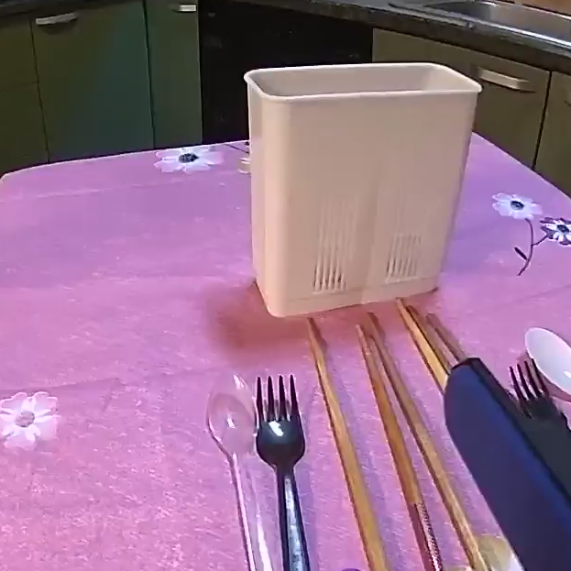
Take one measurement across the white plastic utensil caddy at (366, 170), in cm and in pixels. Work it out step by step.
True size ≈ 16.4 cm
Endpoints: (362, 65), (372, 302)
Apparent size = sqrt((372 - 362)^2 + (302 - 65)^2) = 237 px
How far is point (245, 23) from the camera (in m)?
1.419
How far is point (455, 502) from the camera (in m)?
0.238
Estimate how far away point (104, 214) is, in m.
0.519
